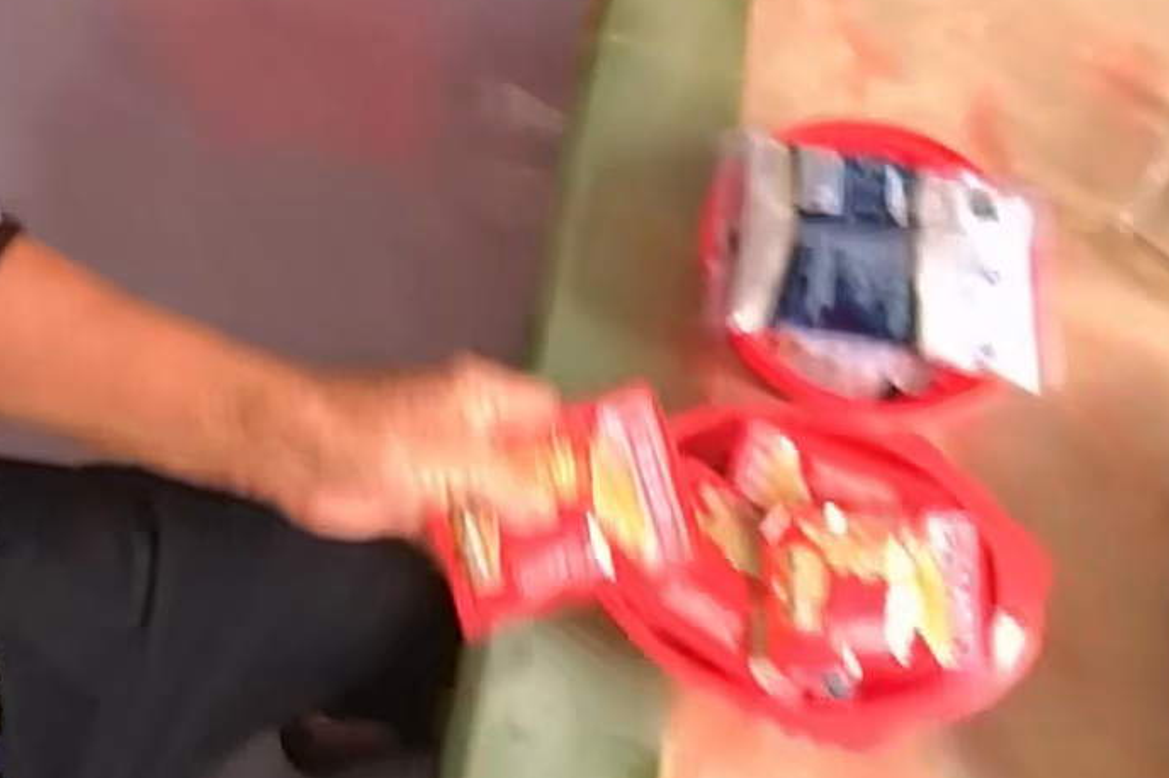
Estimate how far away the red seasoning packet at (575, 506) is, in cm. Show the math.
Endpoints: (431, 552), (675, 465)
True size ≈ 10.2 cm
Apparent size = √((675 − 431)² + (552 − 465)²) = 259 px
Focal length ≈ 1150 px
Distance from the camera = focal length × true size / apparent size = 1150 × 10.2 / 259 = 45.3 cm
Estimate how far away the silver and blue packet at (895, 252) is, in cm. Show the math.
Endpoints: (708, 267), (1036, 267)
True size ≈ 16.5 cm
Apparent size = 1036 − 708 = 328 px
Distance from the camera = focal length × true size / apparent size = 1150 × 16.5 / 328 = 57.9 cm
